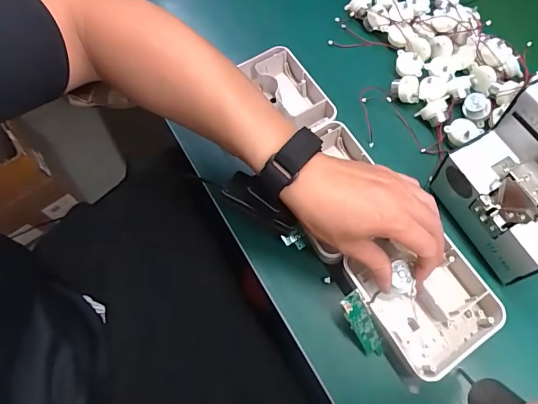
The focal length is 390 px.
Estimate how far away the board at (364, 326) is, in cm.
35.5
